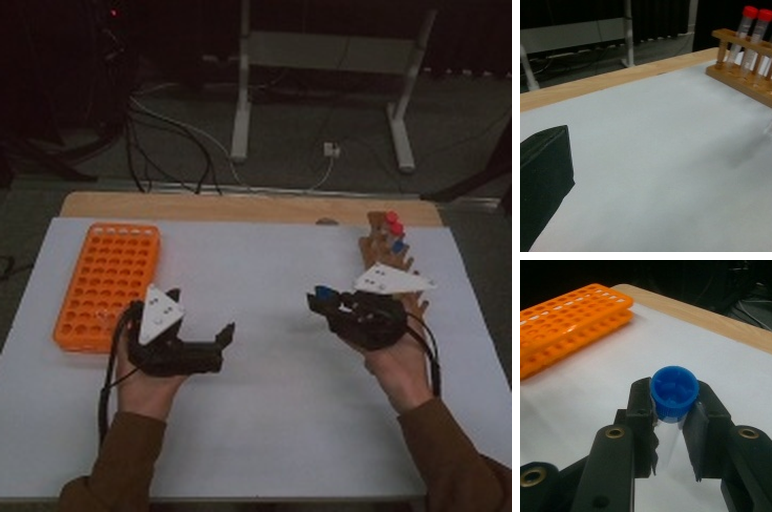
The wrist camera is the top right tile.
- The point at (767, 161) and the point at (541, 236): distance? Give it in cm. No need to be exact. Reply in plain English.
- The actual distance between the point at (767, 161) and the point at (541, 236) is close to 25cm.
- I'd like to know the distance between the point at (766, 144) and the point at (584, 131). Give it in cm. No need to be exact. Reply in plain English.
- The distance from the point at (766, 144) to the point at (584, 131) is 24cm.
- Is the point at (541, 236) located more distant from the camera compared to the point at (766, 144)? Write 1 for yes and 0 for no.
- 0
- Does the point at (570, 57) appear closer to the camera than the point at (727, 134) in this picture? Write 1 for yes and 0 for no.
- 0
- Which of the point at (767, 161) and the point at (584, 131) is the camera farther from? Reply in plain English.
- Depth comparison of the point at (767, 161) and the point at (584, 131): the farther is the point at (584, 131).
